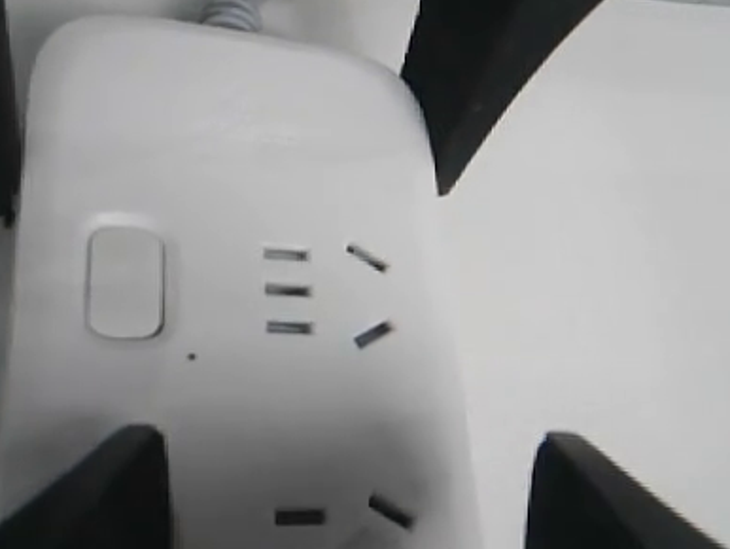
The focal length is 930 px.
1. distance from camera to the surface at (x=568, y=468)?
Estimated at 10.6 centimeters.
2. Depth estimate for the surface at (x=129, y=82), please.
About 13.8 centimeters from the camera.
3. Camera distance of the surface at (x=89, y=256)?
Roughly 12.6 centimeters.
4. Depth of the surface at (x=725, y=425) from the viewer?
18.9 centimeters from the camera.
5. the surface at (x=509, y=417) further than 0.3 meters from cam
No
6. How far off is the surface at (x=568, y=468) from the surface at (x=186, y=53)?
It's about 8.4 centimeters.
